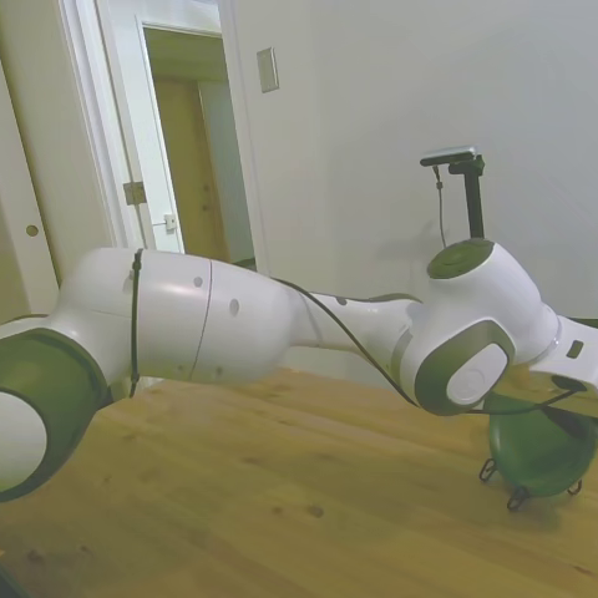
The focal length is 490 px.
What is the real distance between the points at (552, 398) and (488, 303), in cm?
18.6
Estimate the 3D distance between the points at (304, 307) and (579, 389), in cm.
28.5
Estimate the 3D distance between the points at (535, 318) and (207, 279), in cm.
32.2
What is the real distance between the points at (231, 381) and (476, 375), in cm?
23.4
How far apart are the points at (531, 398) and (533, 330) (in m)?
0.150
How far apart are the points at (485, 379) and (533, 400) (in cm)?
17.7
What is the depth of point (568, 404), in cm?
55.2
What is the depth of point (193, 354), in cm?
40.3
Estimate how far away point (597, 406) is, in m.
0.517
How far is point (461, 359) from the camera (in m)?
0.456
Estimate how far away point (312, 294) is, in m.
0.541
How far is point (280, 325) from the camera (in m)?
0.423
